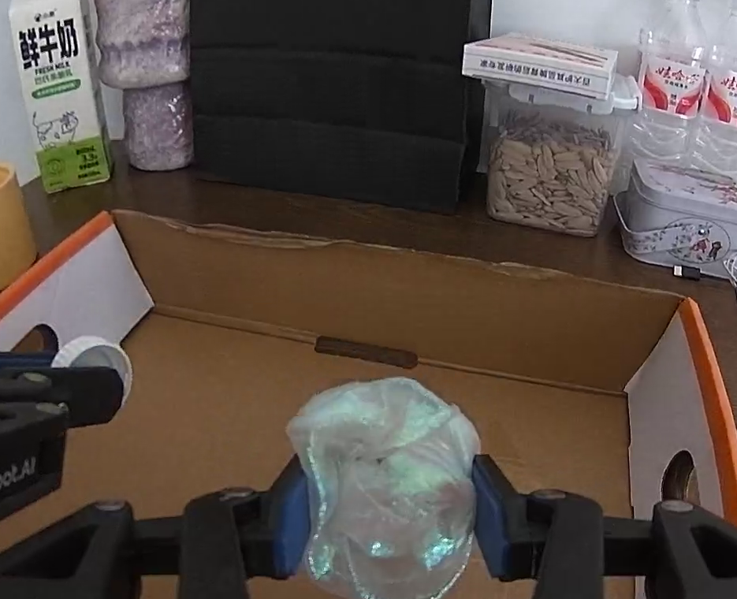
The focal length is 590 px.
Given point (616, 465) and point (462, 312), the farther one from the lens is point (462, 312).
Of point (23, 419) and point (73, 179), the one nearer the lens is point (23, 419).
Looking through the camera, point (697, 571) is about 64 mm away.
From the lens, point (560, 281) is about 275 mm away.
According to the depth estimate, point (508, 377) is 312 mm from the camera.
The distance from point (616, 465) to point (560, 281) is 95 mm.
